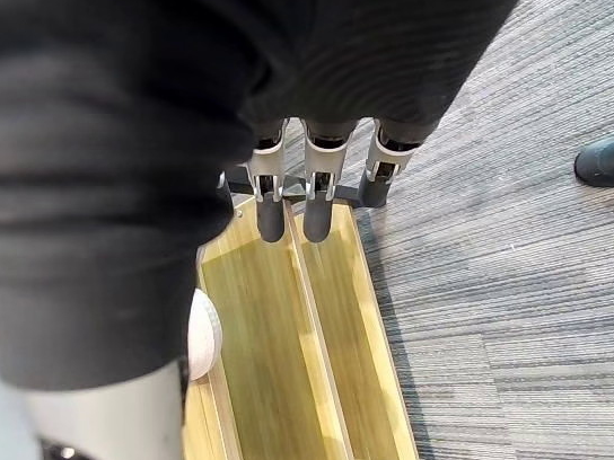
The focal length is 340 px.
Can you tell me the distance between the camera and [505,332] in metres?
0.553

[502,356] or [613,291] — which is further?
[502,356]

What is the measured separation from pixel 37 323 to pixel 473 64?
96 mm

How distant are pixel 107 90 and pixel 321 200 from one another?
0.143 meters

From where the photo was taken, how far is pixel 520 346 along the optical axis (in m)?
0.539

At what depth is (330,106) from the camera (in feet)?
0.281

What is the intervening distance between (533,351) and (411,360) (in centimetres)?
20.3

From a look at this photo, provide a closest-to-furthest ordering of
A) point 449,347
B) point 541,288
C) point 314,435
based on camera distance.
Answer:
point 314,435
point 541,288
point 449,347

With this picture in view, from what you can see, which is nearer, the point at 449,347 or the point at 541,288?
the point at 541,288

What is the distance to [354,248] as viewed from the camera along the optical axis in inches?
23.71

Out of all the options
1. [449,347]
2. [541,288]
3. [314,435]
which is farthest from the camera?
[449,347]

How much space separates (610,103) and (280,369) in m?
0.577

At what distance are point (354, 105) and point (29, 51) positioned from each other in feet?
0.214

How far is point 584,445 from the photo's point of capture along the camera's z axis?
487mm

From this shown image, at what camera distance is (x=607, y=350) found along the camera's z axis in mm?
474

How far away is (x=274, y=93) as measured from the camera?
0.073 meters

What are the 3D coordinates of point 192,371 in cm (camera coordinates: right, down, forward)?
(-9.6, 11.9, 27.6)

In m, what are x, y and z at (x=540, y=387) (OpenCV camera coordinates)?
(0.360, 0.244, 0.522)

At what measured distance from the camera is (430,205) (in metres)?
0.626

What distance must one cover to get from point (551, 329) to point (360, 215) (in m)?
0.372

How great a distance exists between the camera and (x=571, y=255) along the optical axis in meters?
0.501

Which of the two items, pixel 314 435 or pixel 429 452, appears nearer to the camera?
pixel 314 435

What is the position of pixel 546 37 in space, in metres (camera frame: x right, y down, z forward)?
(0.346, -0.277, 0.521)
